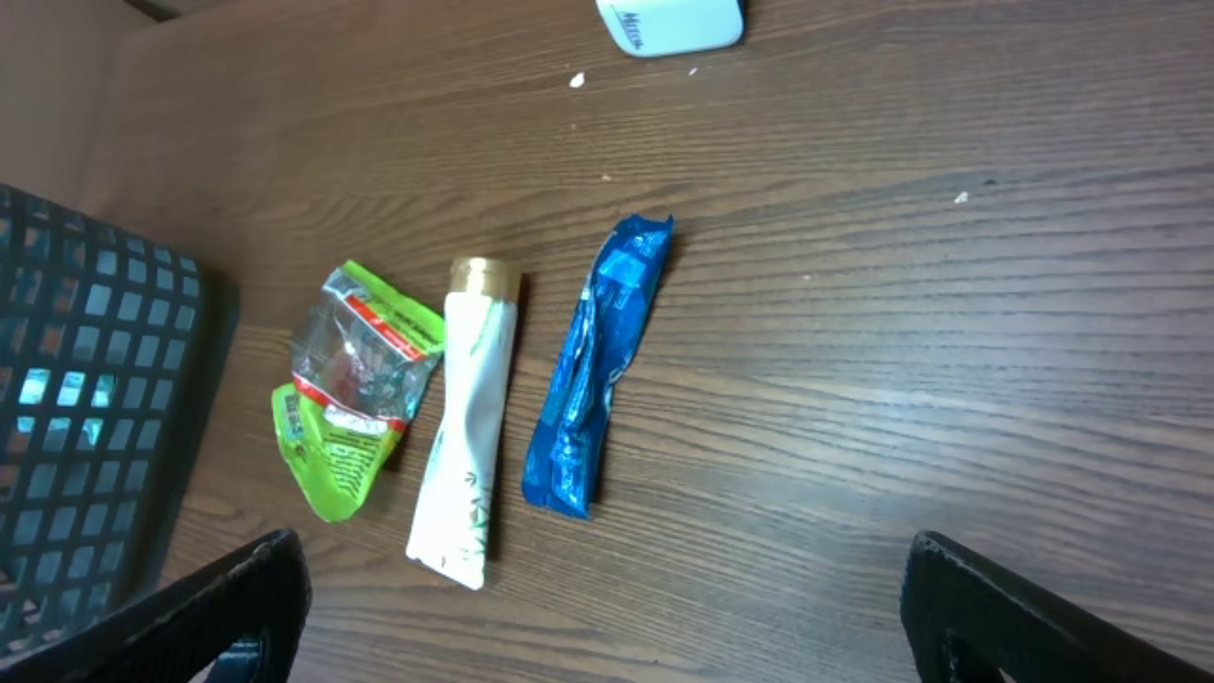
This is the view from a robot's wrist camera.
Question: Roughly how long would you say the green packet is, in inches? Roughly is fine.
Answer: 6 in end to end.

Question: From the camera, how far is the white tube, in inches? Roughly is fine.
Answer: Its depth is about 16 in.

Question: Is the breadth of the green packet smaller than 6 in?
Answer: Yes

